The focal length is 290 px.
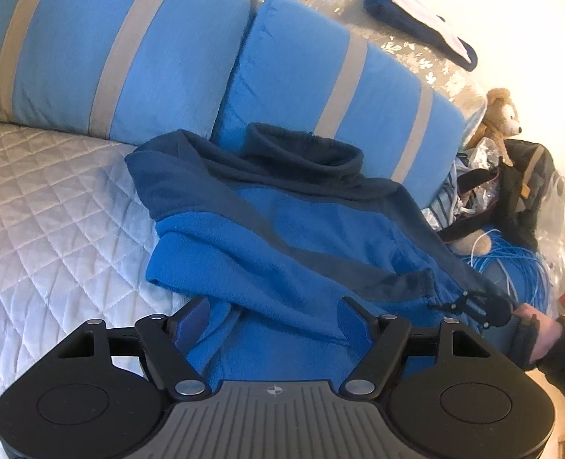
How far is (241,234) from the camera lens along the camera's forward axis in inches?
11.11

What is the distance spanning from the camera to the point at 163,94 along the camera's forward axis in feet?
1.26

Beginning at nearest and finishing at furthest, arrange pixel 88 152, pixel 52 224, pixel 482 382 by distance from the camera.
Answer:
pixel 482 382 → pixel 52 224 → pixel 88 152

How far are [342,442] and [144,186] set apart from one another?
322 mm

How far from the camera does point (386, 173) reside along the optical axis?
57.3 cm

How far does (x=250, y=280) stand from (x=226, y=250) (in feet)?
0.13

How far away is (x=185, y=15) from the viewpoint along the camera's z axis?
1.122 ft

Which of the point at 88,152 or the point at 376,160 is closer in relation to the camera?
the point at 88,152

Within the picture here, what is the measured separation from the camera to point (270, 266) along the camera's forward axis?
29.6 cm

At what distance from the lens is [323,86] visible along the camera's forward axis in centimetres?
46.5

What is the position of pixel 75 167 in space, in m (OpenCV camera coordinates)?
(-0.299, -0.093, 0.329)

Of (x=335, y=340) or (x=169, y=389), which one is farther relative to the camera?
(x=335, y=340)

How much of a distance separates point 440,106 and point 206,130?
20.59 inches

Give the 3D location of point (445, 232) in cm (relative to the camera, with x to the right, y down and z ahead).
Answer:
(41.4, 0.4, 64.2)

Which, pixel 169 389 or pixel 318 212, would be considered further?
pixel 318 212

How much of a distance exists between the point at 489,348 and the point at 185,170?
1.080 feet

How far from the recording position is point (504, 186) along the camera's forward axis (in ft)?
1.99

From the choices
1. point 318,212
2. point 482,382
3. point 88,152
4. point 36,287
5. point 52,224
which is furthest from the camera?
point 318,212

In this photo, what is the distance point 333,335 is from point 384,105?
44.2cm

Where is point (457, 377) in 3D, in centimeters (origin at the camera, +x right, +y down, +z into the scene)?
(4.7, 3.8, 5.8)

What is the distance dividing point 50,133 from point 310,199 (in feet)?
1.56

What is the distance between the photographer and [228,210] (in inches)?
12.07

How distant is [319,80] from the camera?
46.0cm
